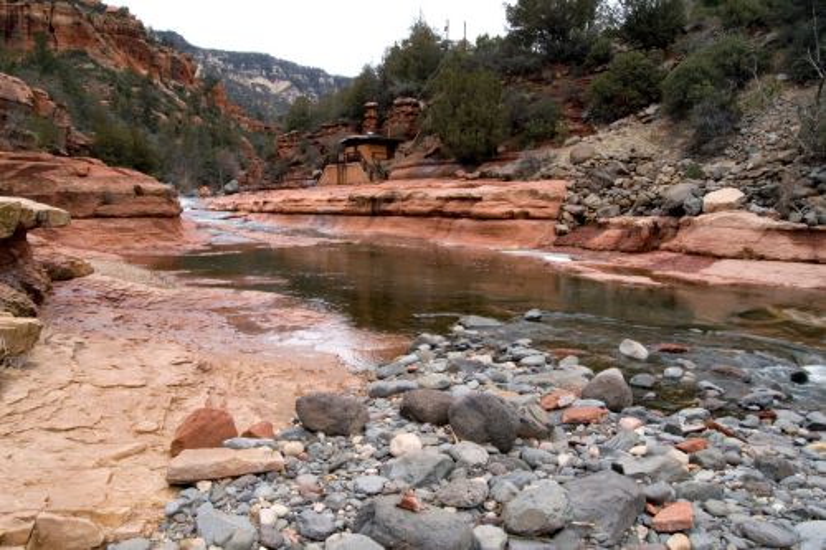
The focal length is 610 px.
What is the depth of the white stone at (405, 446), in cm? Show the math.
Edge pixels: (388, 445), (422, 445)
Physical size ≈ 21.4 cm
Size in pixels = 422 − 388 = 34 px
Distance = focal length × physical size / size in pixels = 610 × 21.4 / 34 = 383.9 cm
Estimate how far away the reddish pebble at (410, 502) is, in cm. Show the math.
Edge pixels: (396, 503), (420, 503)
Physical size ≈ 11.4 cm
Size in pixels = 420 − 396 = 24 px
Distance = focal length × physical size / size in pixels = 610 × 11.4 / 24 = 289.8 cm
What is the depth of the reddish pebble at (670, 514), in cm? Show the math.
Edge pixels: (651, 519), (694, 519)
Physical size ≈ 21.1 cm
Size in pixels = 694 − 651 = 43 px
Distance = focal length × physical size / size in pixels = 610 × 21.1 / 43 = 299.3 cm
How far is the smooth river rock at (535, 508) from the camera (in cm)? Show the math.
Edge pixels: (502, 510), (570, 510)
Physical size ≈ 32.6 cm
Size in pixels = 570 − 502 = 68 px
Distance = focal length × physical size / size in pixels = 610 × 32.6 / 68 = 292.4 cm
